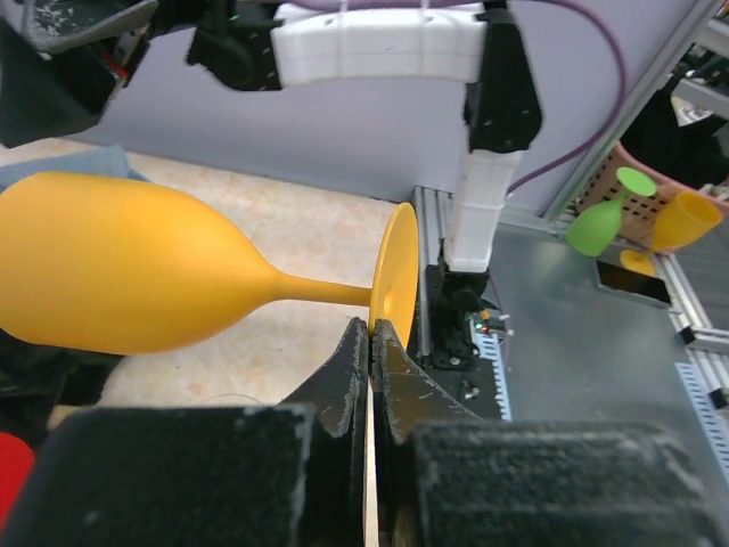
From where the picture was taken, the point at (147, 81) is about 76.4 centimetres away.
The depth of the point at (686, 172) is 87.9 centimetres.
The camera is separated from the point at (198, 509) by 3.0 centimetres.
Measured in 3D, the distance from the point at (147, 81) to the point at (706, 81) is 99.0 centimetres.
